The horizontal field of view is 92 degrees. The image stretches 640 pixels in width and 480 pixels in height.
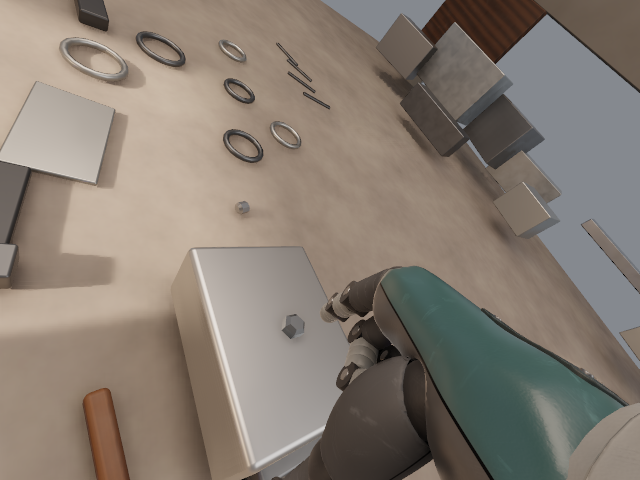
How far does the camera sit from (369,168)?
1.26m

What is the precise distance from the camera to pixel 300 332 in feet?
1.48

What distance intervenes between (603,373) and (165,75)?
225.0cm

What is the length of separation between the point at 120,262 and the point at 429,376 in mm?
549

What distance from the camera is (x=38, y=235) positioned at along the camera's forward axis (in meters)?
0.46

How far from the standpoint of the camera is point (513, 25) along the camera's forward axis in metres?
2.02

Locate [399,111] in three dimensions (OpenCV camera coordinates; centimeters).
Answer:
(51.8, -83.7, 202.4)

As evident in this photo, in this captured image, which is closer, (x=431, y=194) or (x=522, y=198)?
(x=431, y=194)

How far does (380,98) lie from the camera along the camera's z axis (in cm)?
193.1

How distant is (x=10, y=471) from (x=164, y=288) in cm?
26.2

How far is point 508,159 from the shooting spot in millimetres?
1960

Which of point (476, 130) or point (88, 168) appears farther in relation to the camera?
point (476, 130)

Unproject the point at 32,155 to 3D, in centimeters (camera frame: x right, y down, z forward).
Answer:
(-46.8, -13.8, 50.6)

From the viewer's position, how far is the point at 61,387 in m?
0.38

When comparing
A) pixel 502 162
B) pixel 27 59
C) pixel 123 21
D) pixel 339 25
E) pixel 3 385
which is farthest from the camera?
pixel 339 25

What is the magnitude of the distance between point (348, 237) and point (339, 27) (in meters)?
2.15

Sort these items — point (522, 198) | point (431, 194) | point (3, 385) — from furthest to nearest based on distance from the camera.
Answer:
1. point (522, 198)
2. point (431, 194)
3. point (3, 385)

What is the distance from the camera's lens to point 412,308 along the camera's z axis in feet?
0.35

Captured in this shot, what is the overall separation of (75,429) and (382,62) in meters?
2.88

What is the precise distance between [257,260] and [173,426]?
257 mm

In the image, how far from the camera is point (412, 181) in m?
1.47

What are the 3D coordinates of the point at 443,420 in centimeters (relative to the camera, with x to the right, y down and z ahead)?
(2.9, 4.2, 7.2)

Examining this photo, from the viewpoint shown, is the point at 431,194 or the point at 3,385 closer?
the point at 3,385
